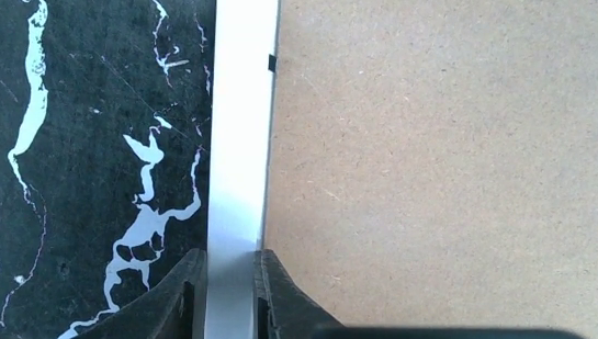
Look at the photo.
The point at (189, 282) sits 10.8 centimeters from the camera.
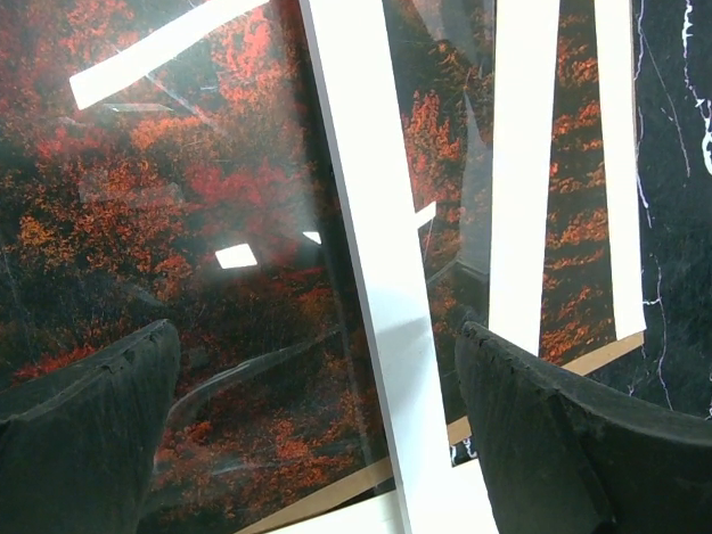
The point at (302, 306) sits 16.4 centimeters from the camera.
